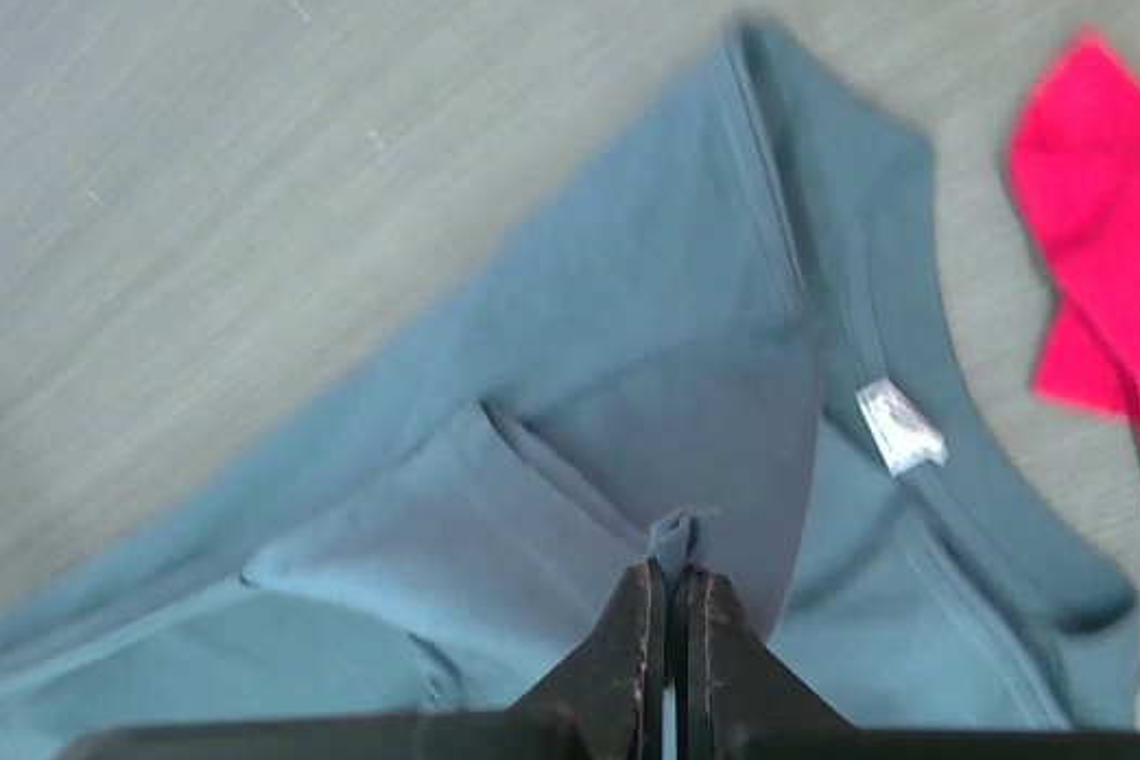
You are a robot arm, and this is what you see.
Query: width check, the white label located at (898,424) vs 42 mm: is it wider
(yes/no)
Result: no
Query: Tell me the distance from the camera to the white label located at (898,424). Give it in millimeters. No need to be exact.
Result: The depth is 284 mm.
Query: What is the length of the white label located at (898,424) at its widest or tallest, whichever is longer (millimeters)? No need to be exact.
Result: Approximately 30 mm.
